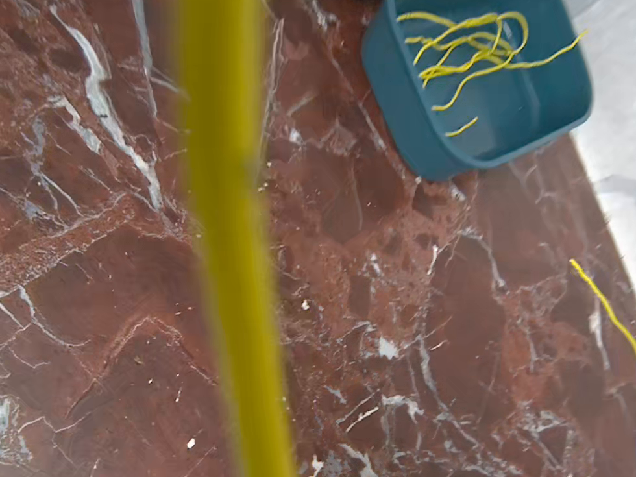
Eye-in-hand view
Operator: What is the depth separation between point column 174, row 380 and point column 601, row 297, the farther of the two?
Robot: About 20.8 cm.
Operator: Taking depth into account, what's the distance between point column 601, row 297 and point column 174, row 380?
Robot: About 47.6 cm.
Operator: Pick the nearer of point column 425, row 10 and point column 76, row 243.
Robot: Point column 76, row 243.
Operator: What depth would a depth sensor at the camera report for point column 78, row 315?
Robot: About 26.7 cm.
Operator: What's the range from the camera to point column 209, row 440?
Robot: About 27.7 cm.
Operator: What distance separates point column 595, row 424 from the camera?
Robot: About 43.5 cm.
